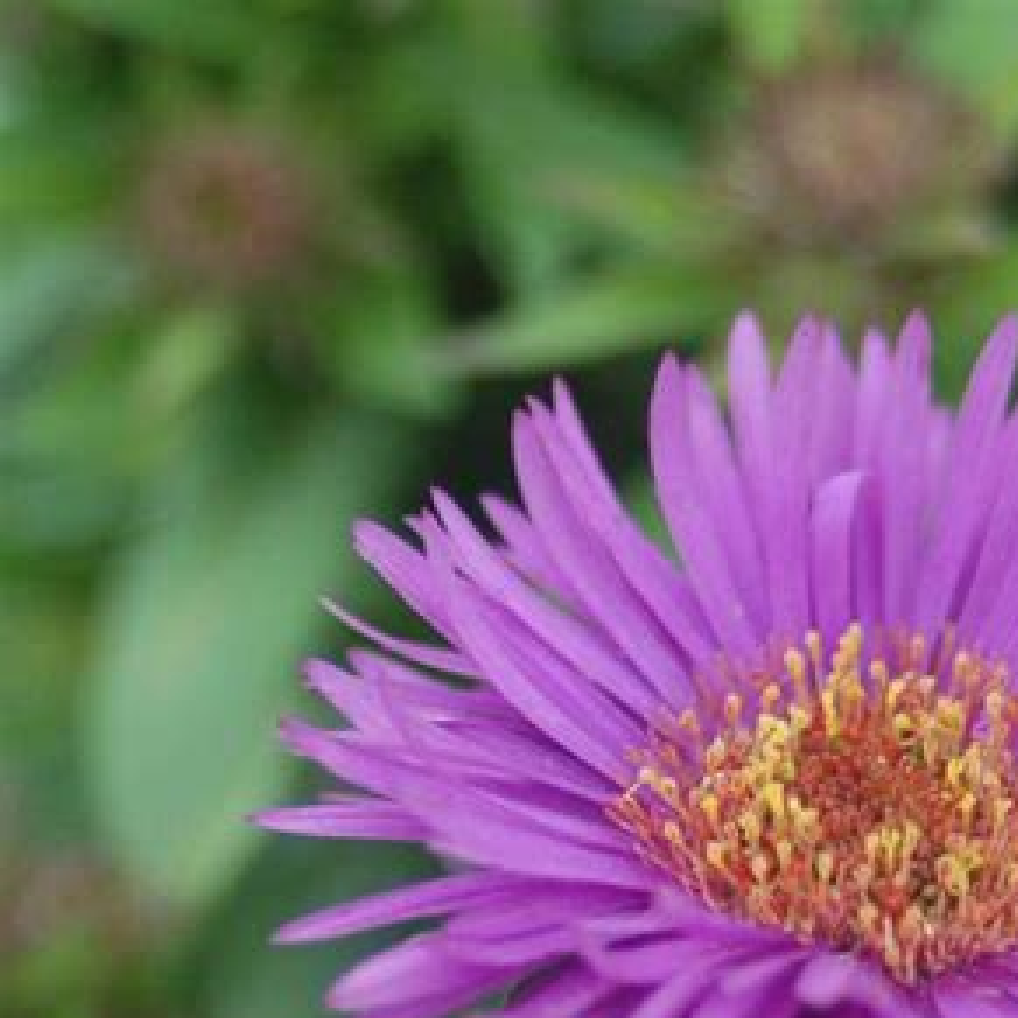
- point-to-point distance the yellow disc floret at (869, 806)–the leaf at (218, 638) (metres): 0.081
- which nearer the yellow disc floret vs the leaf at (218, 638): yellow disc floret
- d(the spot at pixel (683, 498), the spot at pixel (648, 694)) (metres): 0.007
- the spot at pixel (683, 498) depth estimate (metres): 0.143
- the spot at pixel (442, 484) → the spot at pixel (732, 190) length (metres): 0.030
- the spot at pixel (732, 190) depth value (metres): 0.206
